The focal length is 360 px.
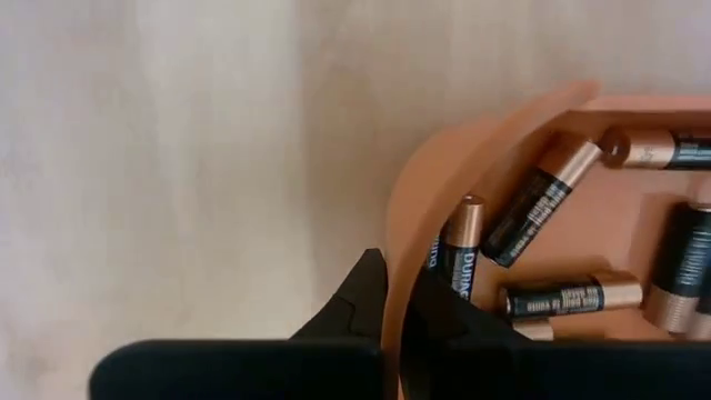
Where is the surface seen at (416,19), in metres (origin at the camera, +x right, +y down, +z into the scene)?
(0.017, -0.055, 0.107)

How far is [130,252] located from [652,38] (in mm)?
186

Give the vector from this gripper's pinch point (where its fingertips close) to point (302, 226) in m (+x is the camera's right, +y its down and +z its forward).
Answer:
(-0.029, -0.011, 0.016)

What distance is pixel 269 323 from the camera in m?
0.137

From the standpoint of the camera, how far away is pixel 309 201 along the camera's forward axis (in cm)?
12.3

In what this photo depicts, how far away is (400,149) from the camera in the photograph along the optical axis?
119 mm

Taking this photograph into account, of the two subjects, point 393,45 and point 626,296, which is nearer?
point 393,45

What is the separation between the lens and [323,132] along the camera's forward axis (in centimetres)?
11.6

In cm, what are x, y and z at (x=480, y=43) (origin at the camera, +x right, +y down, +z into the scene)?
(3.7, -4.9, 10.9)

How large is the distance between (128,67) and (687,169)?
0.596ft

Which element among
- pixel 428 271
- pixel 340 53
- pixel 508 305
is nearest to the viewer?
pixel 428 271

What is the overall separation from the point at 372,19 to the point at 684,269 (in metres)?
0.139

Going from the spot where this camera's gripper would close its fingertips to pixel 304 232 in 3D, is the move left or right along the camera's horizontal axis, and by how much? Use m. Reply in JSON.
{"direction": "left", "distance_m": 0.029}

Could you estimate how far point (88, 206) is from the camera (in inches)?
4.73

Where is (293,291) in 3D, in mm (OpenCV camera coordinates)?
(-24, 33, 134)

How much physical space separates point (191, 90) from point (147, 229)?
0.051 metres

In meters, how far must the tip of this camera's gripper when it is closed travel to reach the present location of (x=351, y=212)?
0.025

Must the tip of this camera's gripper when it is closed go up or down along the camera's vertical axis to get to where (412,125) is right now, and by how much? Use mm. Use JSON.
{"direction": "up", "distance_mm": 44}

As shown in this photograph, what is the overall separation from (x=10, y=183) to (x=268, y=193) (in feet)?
0.275

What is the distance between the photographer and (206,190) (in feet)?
0.394

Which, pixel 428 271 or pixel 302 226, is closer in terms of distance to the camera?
pixel 428 271

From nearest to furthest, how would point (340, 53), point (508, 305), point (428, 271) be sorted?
point (428, 271), point (340, 53), point (508, 305)

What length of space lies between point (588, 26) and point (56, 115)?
0.167 meters

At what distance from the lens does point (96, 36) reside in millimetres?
104

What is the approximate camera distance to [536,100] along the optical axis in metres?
0.115

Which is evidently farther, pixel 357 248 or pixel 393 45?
pixel 357 248

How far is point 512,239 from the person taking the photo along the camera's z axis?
121mm
